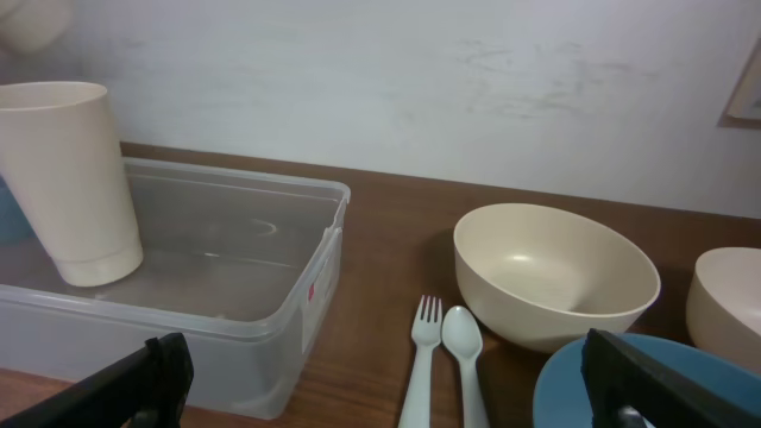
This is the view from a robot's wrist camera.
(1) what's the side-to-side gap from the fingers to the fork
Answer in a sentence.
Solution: It's 1.6 inches right.
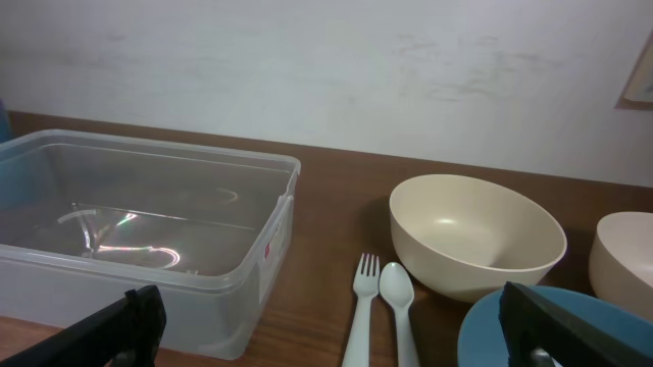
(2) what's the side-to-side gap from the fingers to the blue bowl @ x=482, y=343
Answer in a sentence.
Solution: It's 4.3 inches right.
